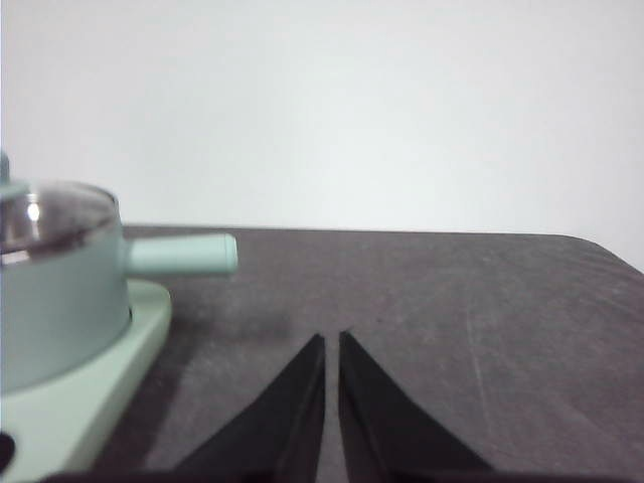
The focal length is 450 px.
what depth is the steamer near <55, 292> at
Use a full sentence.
In this image, the depth of the steamer near <55, 292> is roughly 0.277 m.
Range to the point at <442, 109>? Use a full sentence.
In camera coordinates, the point at <442, 109> has a depth of 0.676 m.
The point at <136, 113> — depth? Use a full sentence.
The estimated depth of the point at <136, 113> from the camera is 0.681 m.
